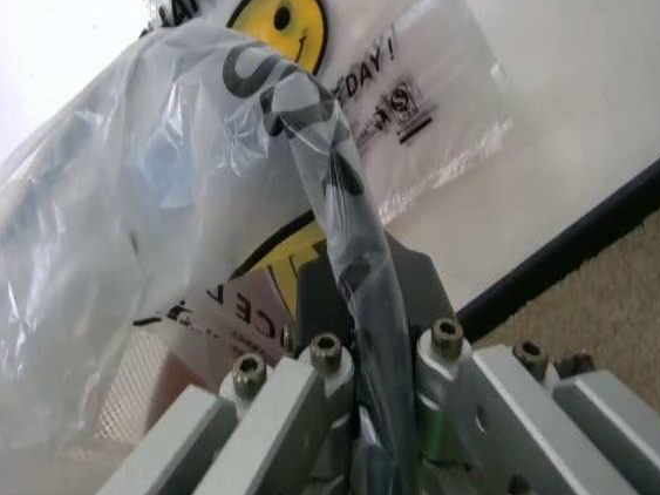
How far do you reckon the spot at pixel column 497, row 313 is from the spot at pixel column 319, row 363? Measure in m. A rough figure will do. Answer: Around 0.48 m.
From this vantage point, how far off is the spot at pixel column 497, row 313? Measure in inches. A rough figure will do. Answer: Around 20 in.
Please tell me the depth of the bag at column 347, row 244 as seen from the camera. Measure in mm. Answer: Around 98 mm.
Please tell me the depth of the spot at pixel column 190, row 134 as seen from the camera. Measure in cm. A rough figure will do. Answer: Around 13 cm.
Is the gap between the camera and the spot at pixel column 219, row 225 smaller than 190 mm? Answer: Yes.
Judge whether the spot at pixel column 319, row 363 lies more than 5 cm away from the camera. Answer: Yes.
